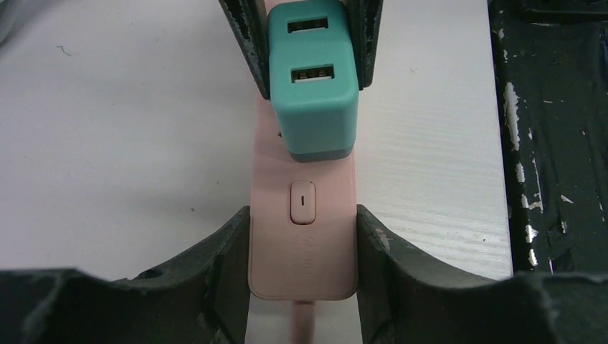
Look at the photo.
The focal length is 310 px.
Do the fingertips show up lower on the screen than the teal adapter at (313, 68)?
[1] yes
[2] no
[1] yes
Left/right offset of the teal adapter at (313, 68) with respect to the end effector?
3 millimeters right
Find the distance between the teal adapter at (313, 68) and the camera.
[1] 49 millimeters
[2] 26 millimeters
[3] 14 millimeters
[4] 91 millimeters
[4] 91 millimeters
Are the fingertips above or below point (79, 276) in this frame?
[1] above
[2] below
[1] above
